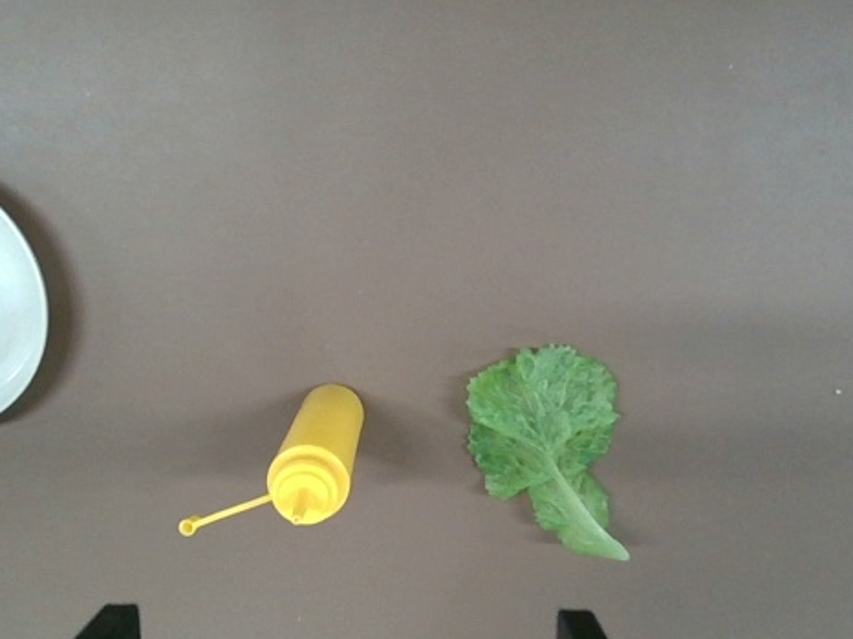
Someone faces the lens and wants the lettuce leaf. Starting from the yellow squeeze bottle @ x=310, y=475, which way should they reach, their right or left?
left

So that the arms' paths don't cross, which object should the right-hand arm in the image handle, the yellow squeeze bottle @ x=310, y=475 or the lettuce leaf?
the lettuce leaf

